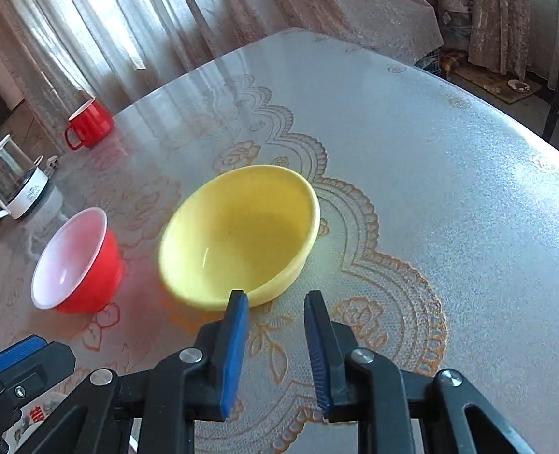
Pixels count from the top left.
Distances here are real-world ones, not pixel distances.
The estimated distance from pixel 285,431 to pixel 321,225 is 5.7 inches.
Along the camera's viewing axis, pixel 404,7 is 48.5 inches out.
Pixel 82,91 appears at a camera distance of 52.5 inches.
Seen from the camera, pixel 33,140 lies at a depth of 55.7 inches.
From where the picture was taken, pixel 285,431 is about 5.4 inches away.
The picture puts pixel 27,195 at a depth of 18.1 inches.
